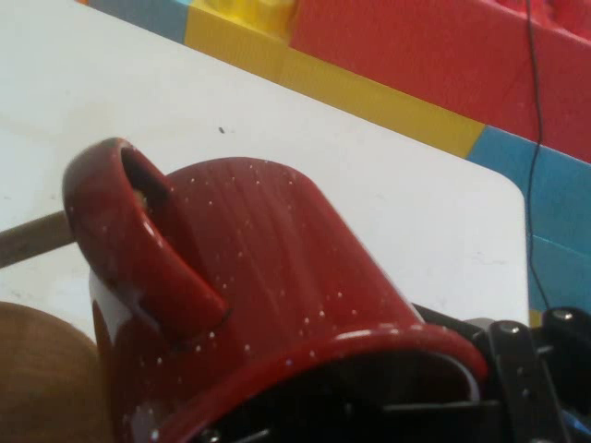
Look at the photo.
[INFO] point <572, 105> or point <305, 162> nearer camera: point <305, 162>
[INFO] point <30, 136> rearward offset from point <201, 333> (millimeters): 276
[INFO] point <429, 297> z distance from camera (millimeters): 386
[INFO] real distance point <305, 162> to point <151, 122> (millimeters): 123
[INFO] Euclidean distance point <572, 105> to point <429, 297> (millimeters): 460
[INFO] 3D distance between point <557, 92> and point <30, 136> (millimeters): 609
